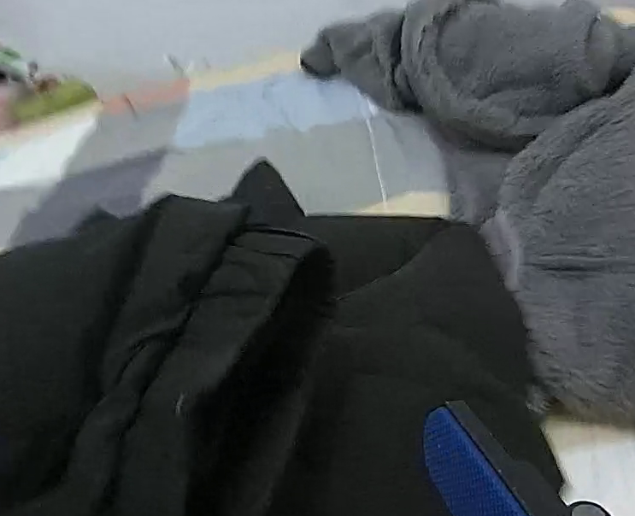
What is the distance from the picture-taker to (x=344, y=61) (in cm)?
63.0

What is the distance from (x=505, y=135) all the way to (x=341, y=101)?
0.25m

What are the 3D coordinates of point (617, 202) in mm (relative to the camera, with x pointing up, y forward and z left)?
(31, 273, -179)

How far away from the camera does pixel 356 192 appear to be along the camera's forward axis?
1.553ft

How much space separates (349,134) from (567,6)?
275 mm

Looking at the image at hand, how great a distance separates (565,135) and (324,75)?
1.286ft

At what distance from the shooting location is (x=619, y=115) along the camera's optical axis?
30.7cm

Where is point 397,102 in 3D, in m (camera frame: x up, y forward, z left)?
(0.165, 0.552, -0.092)

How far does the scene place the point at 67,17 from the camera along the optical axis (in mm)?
1481

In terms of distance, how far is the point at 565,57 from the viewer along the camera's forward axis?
397 millimetres

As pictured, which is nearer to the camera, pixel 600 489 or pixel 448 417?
pixel 448 417

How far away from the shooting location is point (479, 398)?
192 millimetres

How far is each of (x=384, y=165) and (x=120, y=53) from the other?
4.692ft

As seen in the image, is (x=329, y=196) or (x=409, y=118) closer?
(x=329, y=196)

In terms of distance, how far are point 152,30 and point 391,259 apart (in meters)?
1.55

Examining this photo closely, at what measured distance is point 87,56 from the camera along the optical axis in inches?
62.17

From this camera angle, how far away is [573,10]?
0.43 metres

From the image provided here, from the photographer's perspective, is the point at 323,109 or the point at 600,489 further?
the point at 323,109

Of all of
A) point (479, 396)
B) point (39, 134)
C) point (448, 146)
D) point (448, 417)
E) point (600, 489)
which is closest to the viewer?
point (448, 417)

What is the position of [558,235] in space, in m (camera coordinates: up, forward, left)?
(0.013, 0.295, -0.147)

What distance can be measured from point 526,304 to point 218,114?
1.631 feet

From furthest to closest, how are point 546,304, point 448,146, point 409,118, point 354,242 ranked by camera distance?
point 409,118 > point 448,146 > point 354,242 > point 546,304

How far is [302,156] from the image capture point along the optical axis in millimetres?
539
